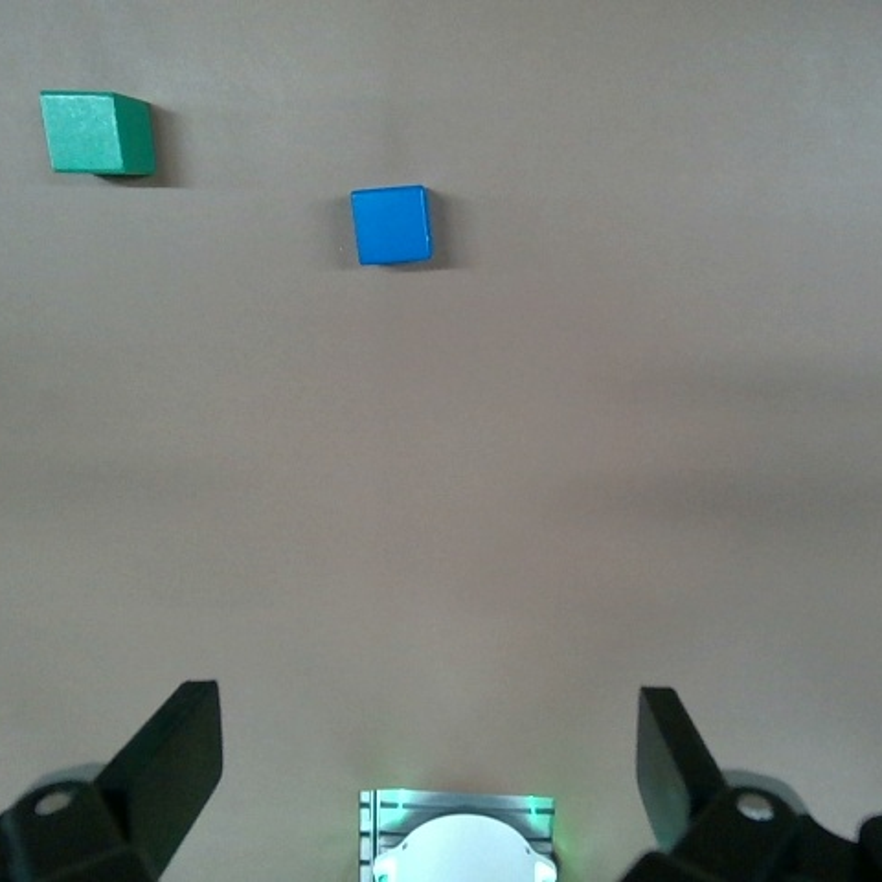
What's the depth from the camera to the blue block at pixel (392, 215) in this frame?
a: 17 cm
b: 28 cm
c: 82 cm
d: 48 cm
d
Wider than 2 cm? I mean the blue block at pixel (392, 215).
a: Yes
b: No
a
